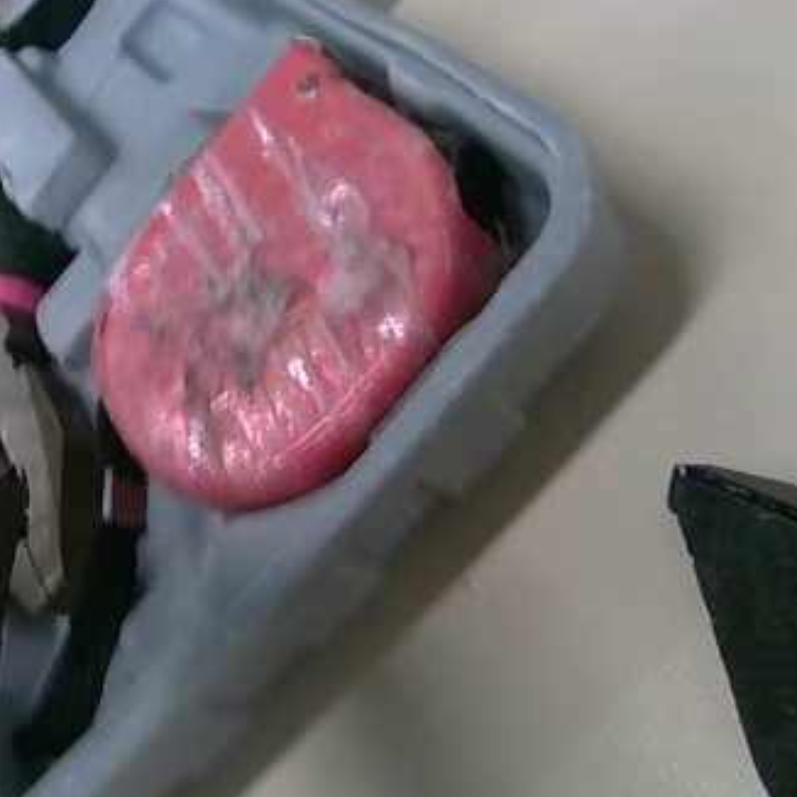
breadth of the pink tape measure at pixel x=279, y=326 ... 57 mm
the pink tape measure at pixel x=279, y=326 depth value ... 121 mm
